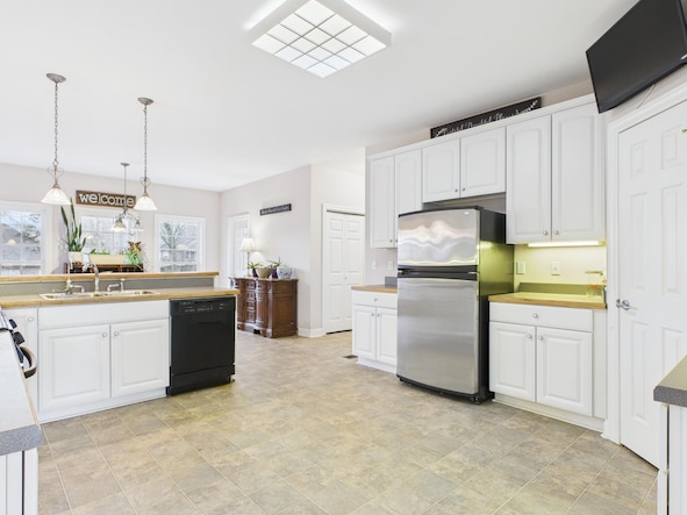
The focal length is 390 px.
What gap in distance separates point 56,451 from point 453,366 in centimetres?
284

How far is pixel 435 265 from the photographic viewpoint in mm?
3418

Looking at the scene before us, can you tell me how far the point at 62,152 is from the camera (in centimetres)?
537

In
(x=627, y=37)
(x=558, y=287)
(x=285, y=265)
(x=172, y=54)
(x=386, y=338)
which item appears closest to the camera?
(x=627, y=37)

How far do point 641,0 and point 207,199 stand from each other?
7.51 metres

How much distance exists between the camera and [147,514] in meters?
1.77

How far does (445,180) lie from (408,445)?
2427 millimetres

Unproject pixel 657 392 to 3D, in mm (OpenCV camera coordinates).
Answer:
(756, 325, 956)

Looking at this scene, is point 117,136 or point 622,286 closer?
point 622,286

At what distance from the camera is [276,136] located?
473cm

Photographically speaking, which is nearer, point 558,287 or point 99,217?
point 558,287

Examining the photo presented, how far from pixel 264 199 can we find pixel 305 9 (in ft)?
16.1

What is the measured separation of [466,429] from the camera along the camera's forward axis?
2.72 m

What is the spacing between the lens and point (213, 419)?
2.84 m

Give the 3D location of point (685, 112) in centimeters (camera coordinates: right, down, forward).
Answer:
(173, -74, 204)

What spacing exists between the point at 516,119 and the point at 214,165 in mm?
4475

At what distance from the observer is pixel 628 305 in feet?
8.05

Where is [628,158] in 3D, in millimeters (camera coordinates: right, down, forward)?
(1756, -609, 2468)

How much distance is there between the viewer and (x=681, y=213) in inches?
81.5

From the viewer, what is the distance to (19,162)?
5854 millimetres

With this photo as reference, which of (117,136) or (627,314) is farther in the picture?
(117,136)

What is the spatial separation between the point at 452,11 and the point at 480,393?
9.02 feet

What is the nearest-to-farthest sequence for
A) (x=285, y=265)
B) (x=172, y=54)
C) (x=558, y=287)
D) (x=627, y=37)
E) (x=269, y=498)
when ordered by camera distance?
(x=269, y=498), (x=627, y=37), (x=172, y=54), (x=558, y=287), (x=285, y=265)
